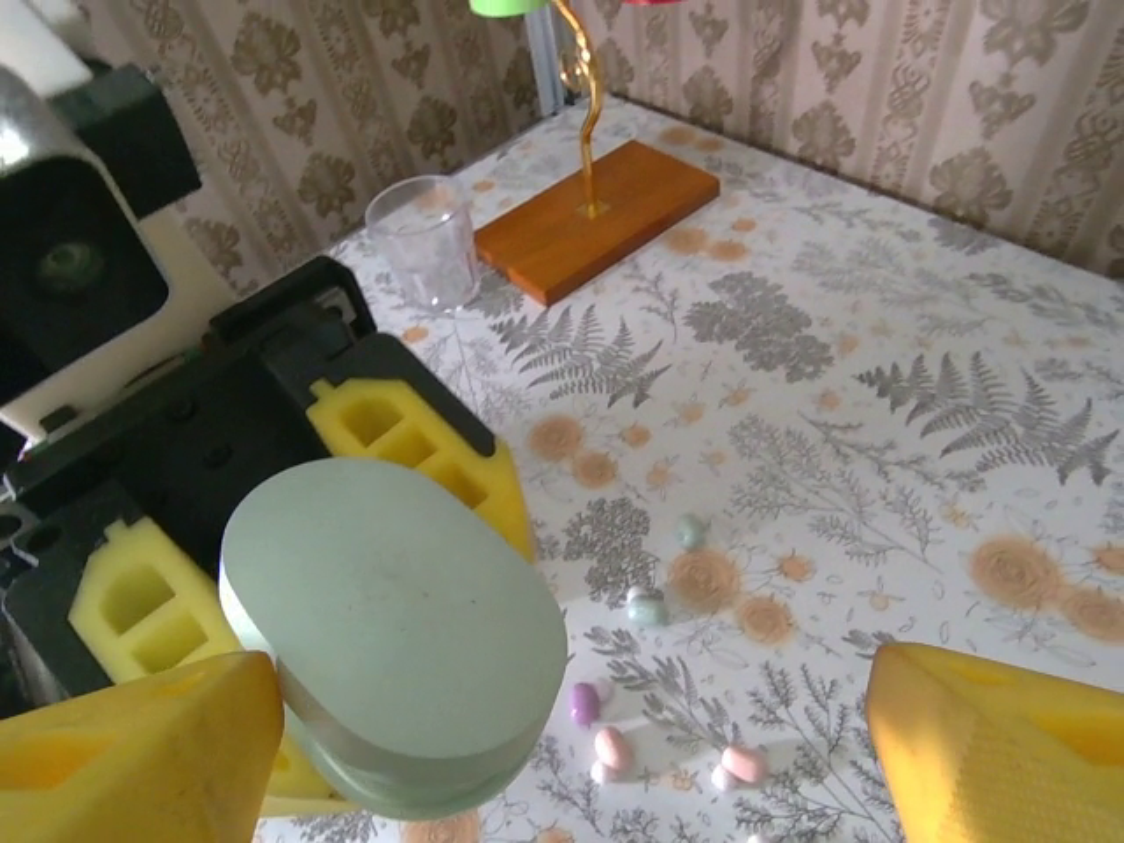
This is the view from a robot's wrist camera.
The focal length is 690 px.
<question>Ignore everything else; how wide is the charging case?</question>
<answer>Around 4.0 cm.</answer>
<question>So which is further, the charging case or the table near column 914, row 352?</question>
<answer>The table.</answer>
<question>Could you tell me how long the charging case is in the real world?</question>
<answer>Around 6.1 cm.</answer>
